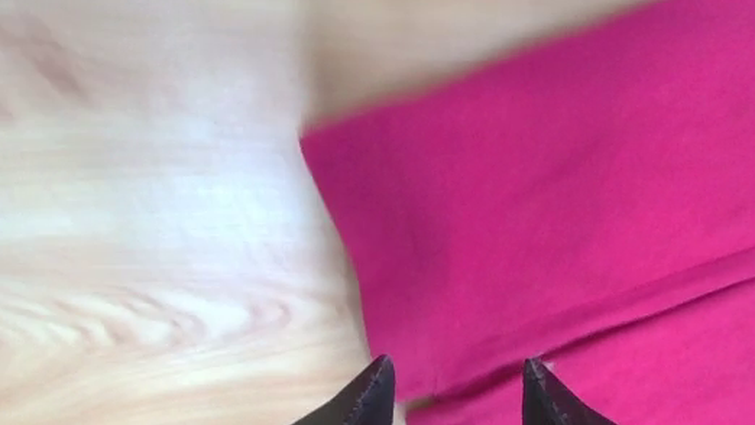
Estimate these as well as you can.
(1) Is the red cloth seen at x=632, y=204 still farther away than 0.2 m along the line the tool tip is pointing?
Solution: nope
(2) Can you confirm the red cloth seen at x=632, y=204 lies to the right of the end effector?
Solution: yep
